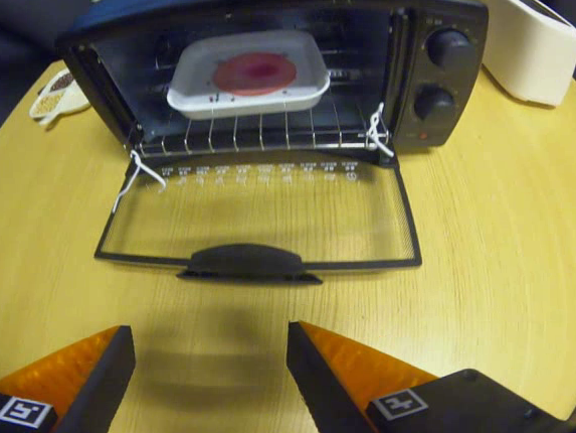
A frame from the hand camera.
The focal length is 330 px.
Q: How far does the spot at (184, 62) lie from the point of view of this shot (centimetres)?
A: 32 centimetres
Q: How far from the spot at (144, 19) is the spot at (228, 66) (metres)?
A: 0.14 metres
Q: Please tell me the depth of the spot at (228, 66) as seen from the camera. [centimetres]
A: 32 centimetres
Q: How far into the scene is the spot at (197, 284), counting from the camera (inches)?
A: 11 inches
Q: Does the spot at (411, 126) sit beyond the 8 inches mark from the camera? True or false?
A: True
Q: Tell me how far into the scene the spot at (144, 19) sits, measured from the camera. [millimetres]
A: 179 millimetres
